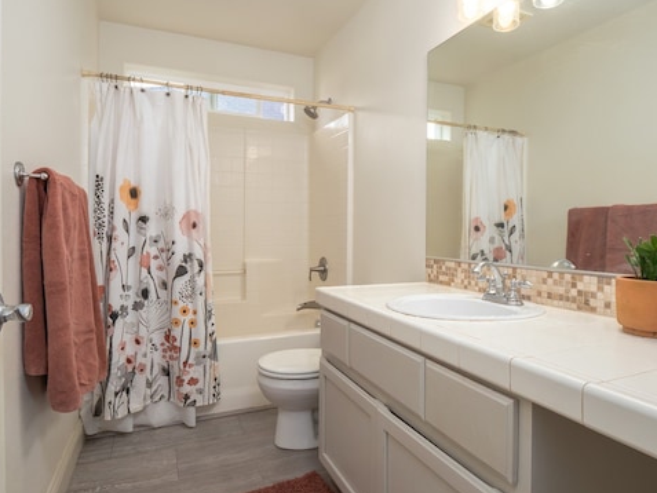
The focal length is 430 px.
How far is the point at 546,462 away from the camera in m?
0.83

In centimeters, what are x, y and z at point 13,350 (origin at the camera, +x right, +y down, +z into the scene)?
(-88, 29, 129)

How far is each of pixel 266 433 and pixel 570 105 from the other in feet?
6.95

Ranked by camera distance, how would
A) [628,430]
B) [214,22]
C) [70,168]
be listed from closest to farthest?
1. [628,430]
2. [70,168]
3. [214,22]

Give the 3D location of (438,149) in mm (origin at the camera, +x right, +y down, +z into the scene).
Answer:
(520, -455, 1970)

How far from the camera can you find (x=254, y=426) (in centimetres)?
246

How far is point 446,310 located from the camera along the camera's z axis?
1.62 metres

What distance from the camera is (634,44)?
1.17m

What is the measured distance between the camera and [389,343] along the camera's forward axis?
131cm

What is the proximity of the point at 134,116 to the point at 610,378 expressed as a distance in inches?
100

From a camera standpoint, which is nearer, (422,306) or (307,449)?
(422,306)

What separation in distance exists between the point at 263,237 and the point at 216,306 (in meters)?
0.65

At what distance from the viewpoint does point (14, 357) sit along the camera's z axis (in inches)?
51.3

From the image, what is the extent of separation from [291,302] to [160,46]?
2163 mm

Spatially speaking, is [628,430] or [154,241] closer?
[628,430]

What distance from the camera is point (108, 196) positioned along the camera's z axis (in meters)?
2.41

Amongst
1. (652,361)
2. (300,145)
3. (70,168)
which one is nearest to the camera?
(652,361)

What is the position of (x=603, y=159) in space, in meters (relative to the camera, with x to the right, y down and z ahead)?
(0.86, -0.27, 1.27)

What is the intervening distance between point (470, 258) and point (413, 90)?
92 cm

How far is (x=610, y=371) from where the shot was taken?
746 mm

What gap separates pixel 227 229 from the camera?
347 centimetres

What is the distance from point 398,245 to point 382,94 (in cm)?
88

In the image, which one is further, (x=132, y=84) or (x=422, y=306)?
(x=132, y=84)
